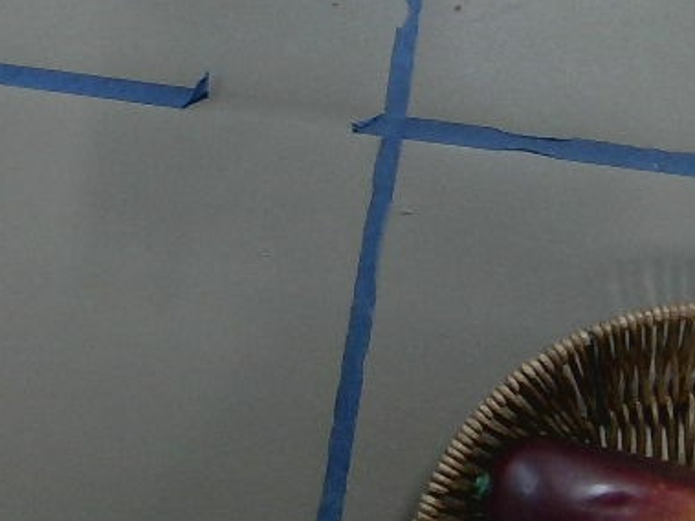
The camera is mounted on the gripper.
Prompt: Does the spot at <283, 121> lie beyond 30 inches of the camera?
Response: No.

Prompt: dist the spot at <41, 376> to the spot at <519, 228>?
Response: 9 inches.

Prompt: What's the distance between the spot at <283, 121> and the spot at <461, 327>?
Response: 5 inches.

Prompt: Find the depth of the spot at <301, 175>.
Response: 15 inches.

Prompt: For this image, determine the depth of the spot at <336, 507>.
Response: 14 inches.

